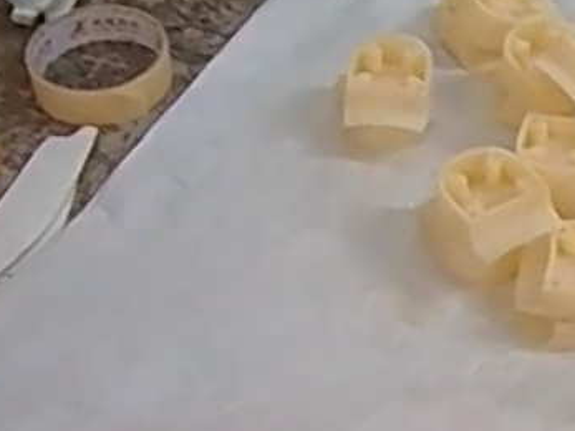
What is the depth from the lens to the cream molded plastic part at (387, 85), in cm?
57.5
